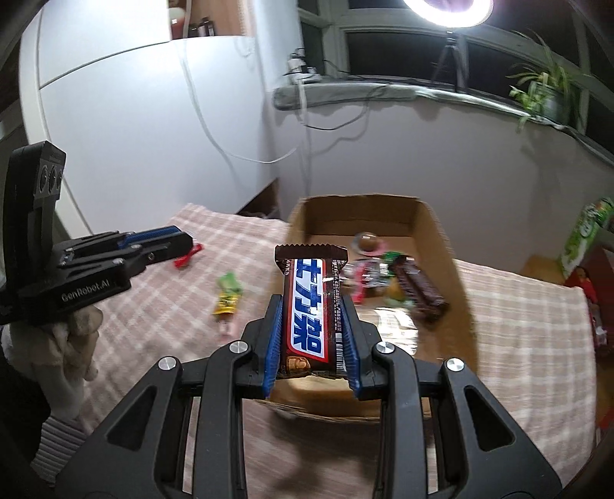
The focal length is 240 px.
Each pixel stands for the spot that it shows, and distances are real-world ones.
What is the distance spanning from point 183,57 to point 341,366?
622mm

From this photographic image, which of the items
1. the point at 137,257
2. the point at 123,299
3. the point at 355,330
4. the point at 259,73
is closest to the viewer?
the point at 355,330

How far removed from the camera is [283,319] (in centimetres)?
10.2

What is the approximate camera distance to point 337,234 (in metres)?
0.343

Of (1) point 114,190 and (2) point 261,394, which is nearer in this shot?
(2) point 261,394

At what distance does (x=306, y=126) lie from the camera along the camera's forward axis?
0.677 meters

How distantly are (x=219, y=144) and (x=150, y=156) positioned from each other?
0.694 feet

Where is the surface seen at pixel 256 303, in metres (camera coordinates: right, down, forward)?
(-0.063, 0.073, 0.274)

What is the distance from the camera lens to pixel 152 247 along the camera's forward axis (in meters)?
0.142

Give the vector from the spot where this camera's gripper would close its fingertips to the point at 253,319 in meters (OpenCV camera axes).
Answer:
(-0.064, 0.052, 0.127)

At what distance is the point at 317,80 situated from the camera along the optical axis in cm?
70.2

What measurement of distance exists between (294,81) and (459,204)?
0.665m

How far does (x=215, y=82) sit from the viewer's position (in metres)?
0.472

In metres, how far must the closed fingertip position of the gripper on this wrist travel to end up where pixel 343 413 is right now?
0.114

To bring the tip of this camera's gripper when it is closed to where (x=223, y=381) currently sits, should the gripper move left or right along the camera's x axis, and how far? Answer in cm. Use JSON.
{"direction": "left", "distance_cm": 2.7}

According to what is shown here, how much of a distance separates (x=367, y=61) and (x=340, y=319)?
1.476 meters

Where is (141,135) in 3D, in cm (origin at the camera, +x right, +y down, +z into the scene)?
(-33.5, -21.4, 35.1)

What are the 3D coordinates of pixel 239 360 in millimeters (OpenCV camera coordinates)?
(-23, 40, 70)

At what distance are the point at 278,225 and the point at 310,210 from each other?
0.266ft

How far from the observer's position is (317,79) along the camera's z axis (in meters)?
0.709

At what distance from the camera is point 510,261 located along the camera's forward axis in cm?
61.0

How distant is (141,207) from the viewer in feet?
1.309

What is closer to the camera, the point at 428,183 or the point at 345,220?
the point at 345,220

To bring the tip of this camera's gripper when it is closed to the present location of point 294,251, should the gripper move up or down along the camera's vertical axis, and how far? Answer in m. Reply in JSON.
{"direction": "up", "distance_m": 0.032}

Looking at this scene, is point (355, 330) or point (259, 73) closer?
point (355, 330)

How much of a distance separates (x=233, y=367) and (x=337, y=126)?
2.285 ft

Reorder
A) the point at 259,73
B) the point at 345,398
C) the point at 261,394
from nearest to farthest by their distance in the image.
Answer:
the point at 261,394, the point at 345,398, the point at 259,73
